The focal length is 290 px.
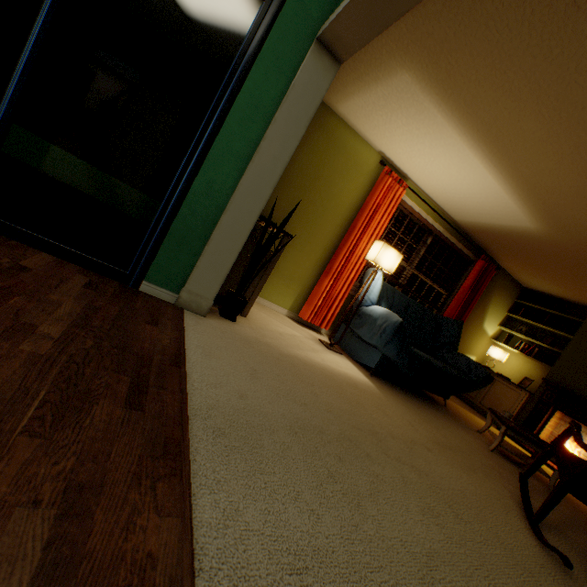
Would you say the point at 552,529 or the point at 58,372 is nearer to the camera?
the point at 58,372

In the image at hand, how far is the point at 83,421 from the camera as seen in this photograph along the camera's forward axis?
2.92ft

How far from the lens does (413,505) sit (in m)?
1.41

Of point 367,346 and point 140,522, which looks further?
point 367,346

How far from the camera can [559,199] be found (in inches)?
111

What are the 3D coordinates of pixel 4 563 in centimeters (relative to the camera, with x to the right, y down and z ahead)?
(-53, 49, 53)

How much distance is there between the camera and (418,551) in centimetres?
114

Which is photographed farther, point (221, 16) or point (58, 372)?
point (221, 16)

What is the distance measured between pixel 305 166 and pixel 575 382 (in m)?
5.13

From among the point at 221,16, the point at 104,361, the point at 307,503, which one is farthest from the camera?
the point at 221,16

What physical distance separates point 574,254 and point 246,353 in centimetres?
420

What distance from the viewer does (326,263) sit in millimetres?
4098

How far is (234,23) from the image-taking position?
2.68 m

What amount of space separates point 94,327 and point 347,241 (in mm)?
3123

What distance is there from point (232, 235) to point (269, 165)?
57 cm

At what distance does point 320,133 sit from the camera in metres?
3.54

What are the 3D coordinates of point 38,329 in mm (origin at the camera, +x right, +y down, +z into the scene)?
(-1006, 143, 1160)

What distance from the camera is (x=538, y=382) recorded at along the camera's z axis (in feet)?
16.9

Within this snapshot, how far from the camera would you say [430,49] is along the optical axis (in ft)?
6.84

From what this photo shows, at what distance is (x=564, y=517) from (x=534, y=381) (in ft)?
11.3

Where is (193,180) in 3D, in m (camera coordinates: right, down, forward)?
(-0.69, -0.77, 2.00)

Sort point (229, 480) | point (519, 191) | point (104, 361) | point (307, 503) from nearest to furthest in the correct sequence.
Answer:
1. point (229, 480)
2. point (307, 503)
3. point (104, 361)
4. point (519, 191)

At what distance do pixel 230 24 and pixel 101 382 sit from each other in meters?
3.27
